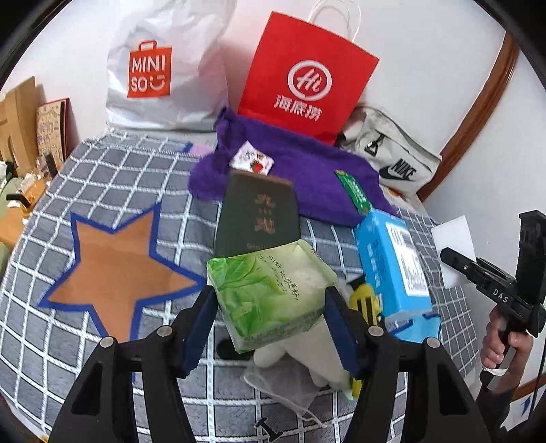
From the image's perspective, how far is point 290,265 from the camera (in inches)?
5.04

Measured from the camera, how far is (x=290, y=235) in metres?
0.192

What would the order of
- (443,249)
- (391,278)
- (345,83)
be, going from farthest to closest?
1. (345,83)
2. (391,278)
3. (443,249)

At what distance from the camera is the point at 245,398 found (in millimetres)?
145

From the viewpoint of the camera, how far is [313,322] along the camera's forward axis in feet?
0.395

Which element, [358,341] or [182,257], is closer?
[358,341]

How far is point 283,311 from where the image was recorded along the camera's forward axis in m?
0.107

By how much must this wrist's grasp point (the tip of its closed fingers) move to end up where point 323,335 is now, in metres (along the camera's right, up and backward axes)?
(0.051, -0.058, -0.047)

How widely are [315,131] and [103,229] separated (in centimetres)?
42.4

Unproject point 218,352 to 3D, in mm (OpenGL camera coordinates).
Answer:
(-45, -103, -164)

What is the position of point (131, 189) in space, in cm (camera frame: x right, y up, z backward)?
(-18.4, 6.3, -23.2)

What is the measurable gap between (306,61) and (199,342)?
429mm

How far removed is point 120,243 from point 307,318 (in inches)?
7.96

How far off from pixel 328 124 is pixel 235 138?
0.659 feet

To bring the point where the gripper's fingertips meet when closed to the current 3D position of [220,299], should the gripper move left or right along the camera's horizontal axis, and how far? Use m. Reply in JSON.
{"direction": "left", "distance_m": 0.026}

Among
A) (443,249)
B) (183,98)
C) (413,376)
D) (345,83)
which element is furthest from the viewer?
(345,83)

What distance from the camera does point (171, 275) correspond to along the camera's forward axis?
192 mm

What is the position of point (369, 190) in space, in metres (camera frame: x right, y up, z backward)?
(0.214, 0.099, -0.405)

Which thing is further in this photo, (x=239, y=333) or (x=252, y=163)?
(x=252, y=163)

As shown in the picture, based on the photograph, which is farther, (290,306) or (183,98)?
(183,98)

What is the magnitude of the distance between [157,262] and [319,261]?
0.526 feet

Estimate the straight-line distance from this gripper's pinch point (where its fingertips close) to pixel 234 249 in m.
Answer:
0.050

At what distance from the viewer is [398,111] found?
45.1cm

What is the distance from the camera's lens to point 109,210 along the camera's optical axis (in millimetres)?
202

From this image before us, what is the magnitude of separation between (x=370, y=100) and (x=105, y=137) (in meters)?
0.628

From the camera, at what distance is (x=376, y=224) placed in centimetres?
27.0

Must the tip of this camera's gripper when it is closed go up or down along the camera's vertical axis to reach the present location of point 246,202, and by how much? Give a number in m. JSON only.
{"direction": "up", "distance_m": 0.067}
